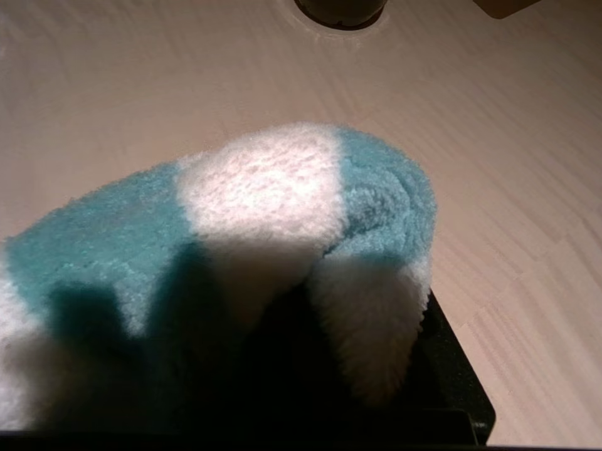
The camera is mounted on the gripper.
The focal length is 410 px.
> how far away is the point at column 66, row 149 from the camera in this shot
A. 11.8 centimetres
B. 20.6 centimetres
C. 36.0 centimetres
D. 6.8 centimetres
B. 20.6 centimetres
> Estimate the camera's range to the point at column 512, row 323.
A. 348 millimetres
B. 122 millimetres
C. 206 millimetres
C. 206 millimetres
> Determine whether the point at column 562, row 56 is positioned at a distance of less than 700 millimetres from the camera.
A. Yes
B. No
A. Yes
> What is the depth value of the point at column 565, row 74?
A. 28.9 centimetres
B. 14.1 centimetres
A. 28.9 centimetres
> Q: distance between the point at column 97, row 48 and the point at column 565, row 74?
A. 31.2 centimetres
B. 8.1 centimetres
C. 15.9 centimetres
A. 31.2 centimetres
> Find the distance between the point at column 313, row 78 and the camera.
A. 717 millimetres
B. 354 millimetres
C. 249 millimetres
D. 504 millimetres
C. 249 millimetres
